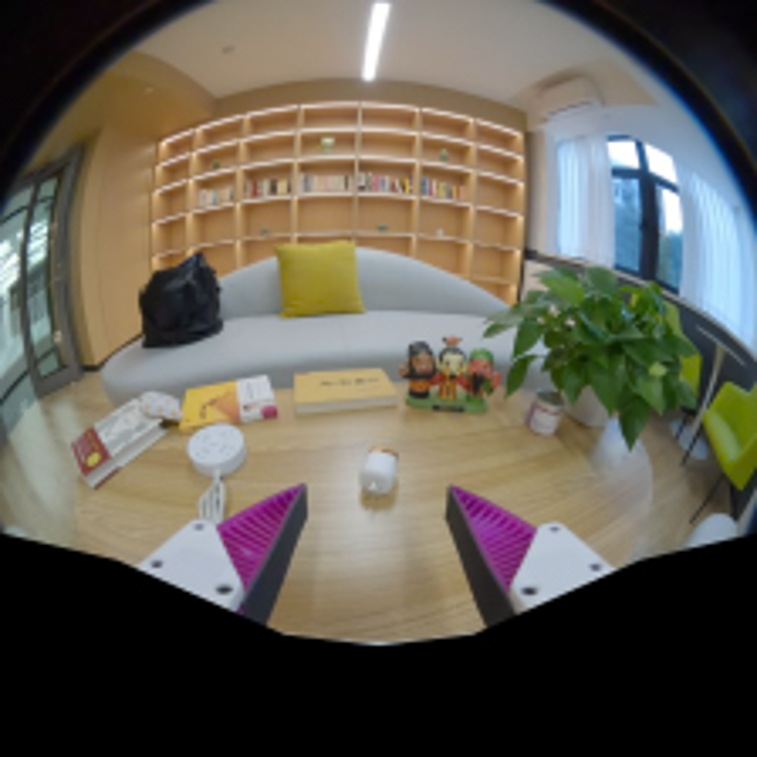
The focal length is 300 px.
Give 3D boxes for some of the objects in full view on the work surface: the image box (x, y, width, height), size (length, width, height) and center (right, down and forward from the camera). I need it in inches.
white bottle: [358, 446, 41, 47]; [1.9, 1.8, 2.1]; [0.1, 5.0, 15.0] in

